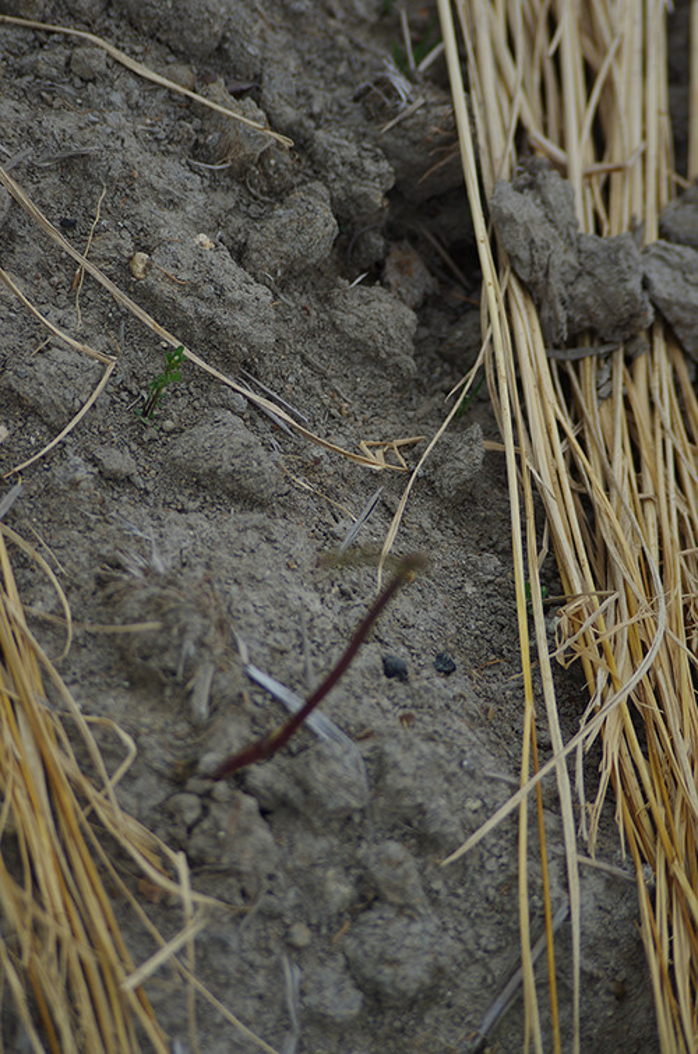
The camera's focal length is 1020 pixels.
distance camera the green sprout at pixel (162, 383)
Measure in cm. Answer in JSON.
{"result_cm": 33.6}
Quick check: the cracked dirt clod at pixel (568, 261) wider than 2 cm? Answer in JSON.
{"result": true}
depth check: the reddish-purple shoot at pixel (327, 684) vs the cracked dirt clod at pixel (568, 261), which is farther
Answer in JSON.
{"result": "cracked dirt clod"}
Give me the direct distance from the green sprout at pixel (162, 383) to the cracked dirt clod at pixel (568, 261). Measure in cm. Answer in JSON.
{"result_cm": 16.9}
